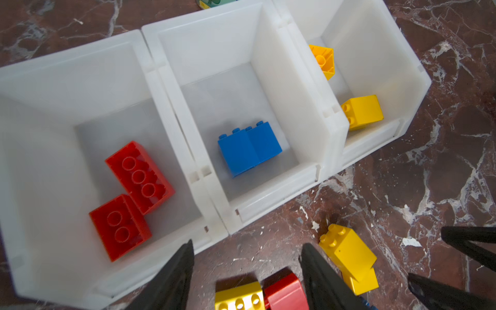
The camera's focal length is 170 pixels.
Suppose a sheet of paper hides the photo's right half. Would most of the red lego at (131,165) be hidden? no
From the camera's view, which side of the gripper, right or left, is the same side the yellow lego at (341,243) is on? right
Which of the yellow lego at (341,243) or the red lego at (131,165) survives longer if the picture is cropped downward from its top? the yellow lego
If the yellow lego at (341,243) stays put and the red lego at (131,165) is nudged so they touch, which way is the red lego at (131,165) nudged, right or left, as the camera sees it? right
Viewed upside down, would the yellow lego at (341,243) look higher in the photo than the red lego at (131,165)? yes
